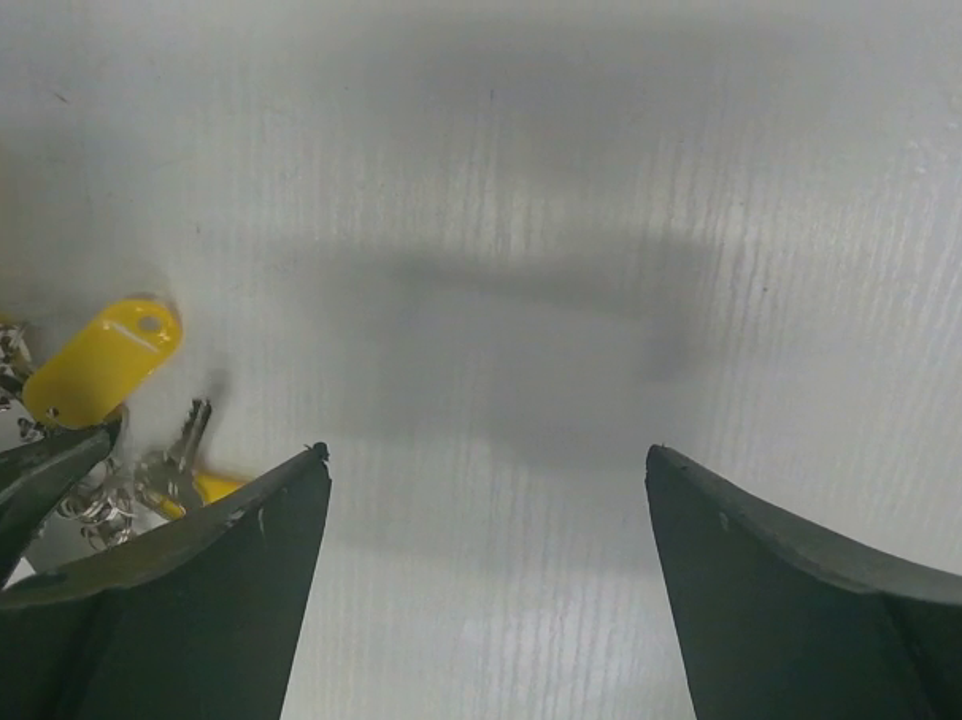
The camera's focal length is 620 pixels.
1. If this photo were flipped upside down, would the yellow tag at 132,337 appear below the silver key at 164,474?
yes
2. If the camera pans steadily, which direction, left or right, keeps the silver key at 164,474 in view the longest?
left
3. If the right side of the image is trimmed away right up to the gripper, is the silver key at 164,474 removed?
no
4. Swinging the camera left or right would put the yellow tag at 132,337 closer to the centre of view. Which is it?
left
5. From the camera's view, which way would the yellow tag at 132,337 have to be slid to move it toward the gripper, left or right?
right
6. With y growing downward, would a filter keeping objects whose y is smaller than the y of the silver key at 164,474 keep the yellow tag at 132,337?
yes
